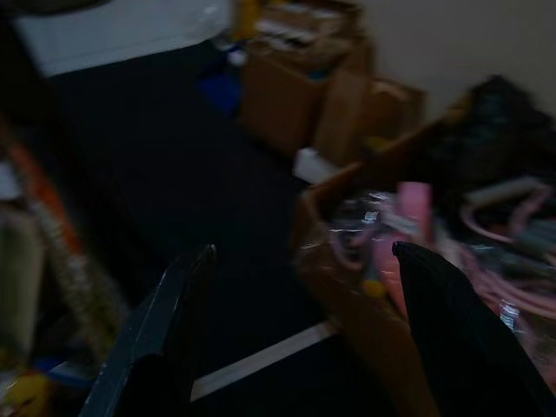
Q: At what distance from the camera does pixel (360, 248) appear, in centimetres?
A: Pixel (360, 248) sits 52 cm from the camera.
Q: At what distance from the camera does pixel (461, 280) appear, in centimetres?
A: Pixel (461, 280) sits 9 cm from the camera.
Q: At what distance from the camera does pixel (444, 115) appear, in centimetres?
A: Pixel (444, 115) sits 72 cm from the camera.
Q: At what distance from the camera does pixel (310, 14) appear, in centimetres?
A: Pixel (310, 14) sits 90 cm from the camera.
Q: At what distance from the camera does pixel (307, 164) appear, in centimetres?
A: Pixel (307, 164) sits 99 cm from the camera.
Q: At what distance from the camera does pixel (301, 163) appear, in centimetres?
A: Pixel (301, 163) sits 101 cm from the camera.
